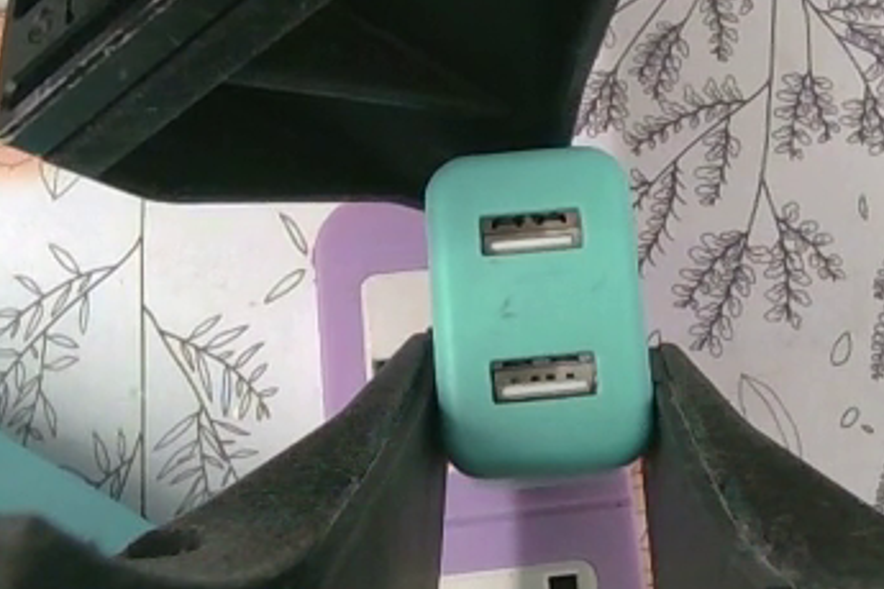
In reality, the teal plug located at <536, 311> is 0.025 m wide.
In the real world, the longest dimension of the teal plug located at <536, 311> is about 0.040 m.
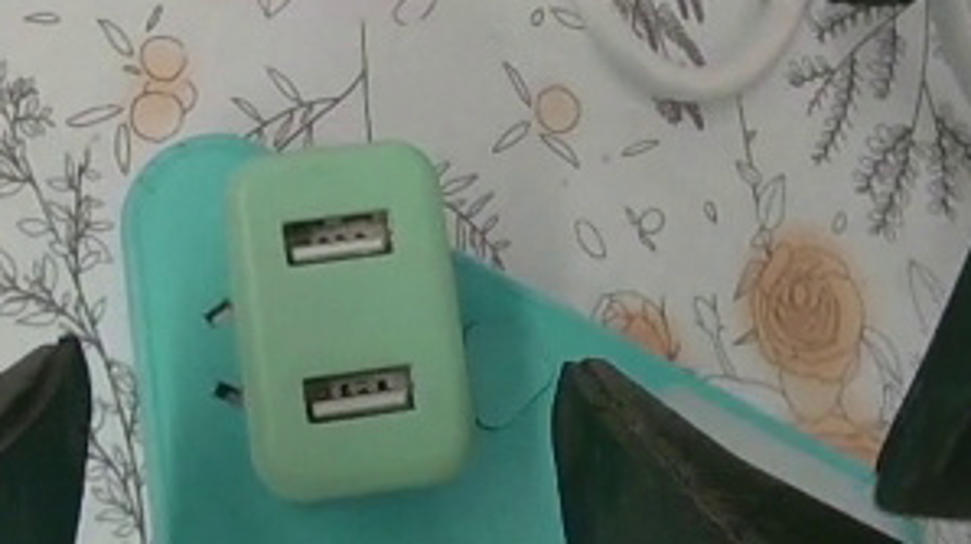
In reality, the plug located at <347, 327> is 0.026 m wide.
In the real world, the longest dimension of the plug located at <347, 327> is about 0.040 m.
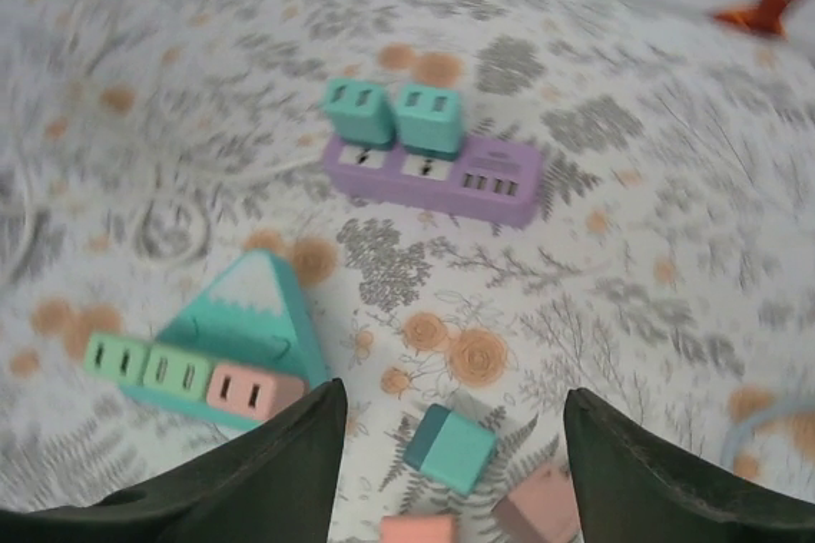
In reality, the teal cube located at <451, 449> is 0.046 m wide.
